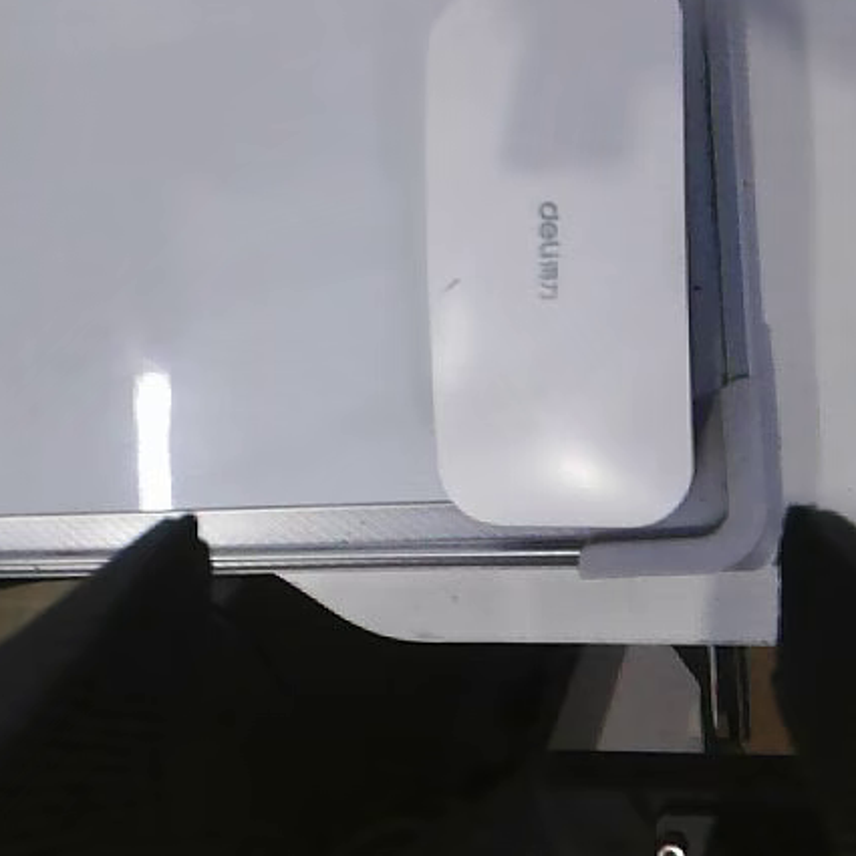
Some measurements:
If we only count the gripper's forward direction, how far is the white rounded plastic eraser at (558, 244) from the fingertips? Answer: Along where the gripper points, the separation between its tips and the white rounded plastic eraser at (558, 244) is 4.6in.
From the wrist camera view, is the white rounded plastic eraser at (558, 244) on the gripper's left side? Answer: no
